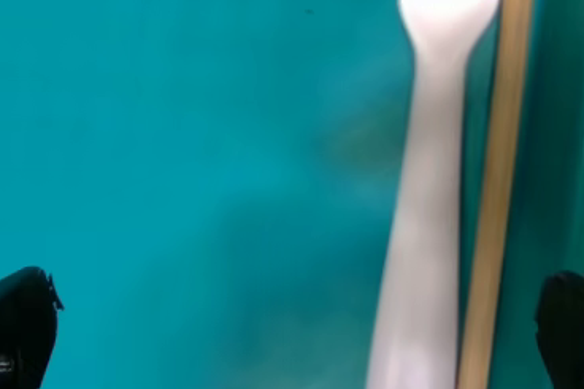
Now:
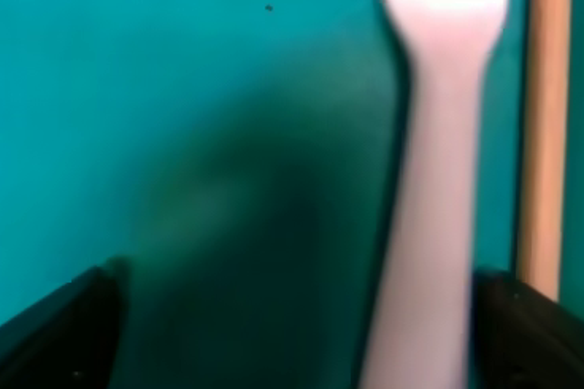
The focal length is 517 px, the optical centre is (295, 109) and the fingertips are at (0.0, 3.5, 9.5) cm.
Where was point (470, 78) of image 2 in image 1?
[459, 63]
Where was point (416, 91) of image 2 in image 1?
[421, 76]
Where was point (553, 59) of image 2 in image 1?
[514, 43]
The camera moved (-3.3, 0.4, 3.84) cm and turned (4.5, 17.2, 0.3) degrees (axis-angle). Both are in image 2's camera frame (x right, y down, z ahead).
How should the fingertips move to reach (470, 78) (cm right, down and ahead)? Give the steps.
In image 1: (459, 63)
Lens distortion: small
With the camera's turn undone = (459, 63) rotated by (-4.5, -17.2, -0.3) degrees = (298, 105)
Parallax in x = 298 − 470 = -172 px
Pixels from centre = 298 − 295 = 3 px
Depth = (focal length × move right − pixels from centre × move ahead) / parallax = (517 × (-3.3) − 3 × 3.84) / (-172) = (-1706.1 − 11.52) / (-172) = -1717.62 / (-172) = 10.0 cm
Right of the camera = (x − centre x) × depth / focal length = (470 − 295) × 10.0 / 517 = 3.4 cm
Down from the camera = (y − centre y) × depth / focal length = (78 − 109) × 10.0 / 517 = -0.6 cm
Offset = (right, down, depth) − fingertips = (3.4, -0.6, 10.0) − (0.0, 3.5, 9.5) = (3.4, -4.1, 0.5) cm
Is that point where the fingertips would close? no
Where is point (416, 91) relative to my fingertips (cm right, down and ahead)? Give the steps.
In image 1: (421, 76)
Lens distortion: small
With the camera's turn undone = (421, 76) rotated by (-4.5, -17.2, -0.3) degrees = (263, 117)
Parallax in x = 263 − 416 = -153 px
Pixels from centre = 263 − 295 = -32 px
Depth = (focal length × move right − pixels from centre × move ahead) / parallax = (517 × (-3.3) − (-32) × 3.84) / (-153) = (-1706.1 − (-122.88)) / (-153) = -1583.22 / (-153) = 10.3 cm
Right of the camera = (x − centre x) × depth / focal length = (416 − 295) × 10.3 / 517 = 2.4 cm
Down from the camera = (y − centre y) × depth / focal length = (91 − 109) × 10.3 / 517 = -0.4 cm
Offset = (right, down, depth) − fingertips = (2.4, -0.4, 10.3) − (0.0, 3.5, 9.5) = (2.4, -3.9, 0.8) cm
Is that point where the fingertips would close? no
